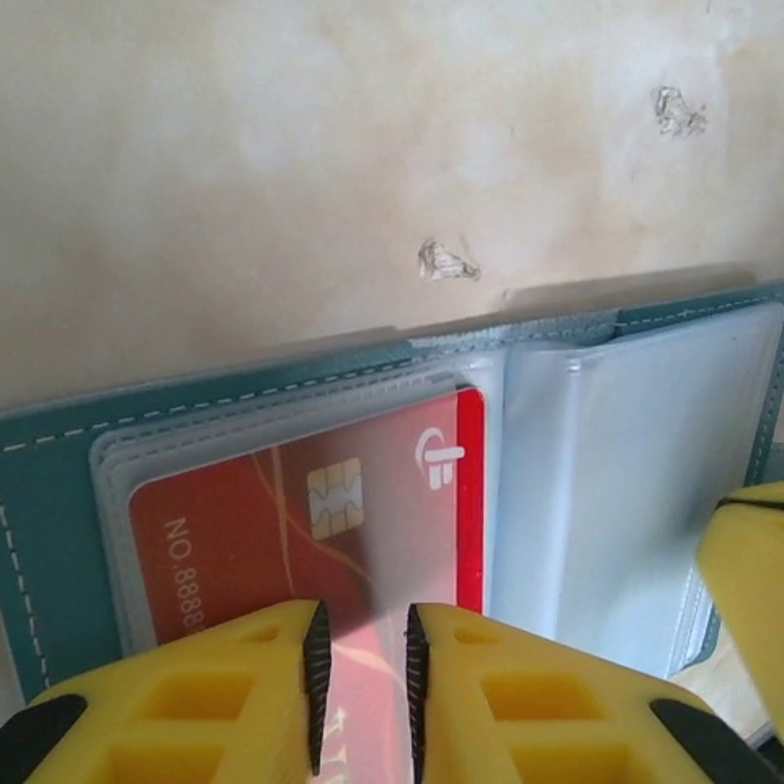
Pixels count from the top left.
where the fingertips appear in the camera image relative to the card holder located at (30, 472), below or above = Below.
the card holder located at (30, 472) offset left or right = Left 3.6 cm.
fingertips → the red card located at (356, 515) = 1.8 cm.
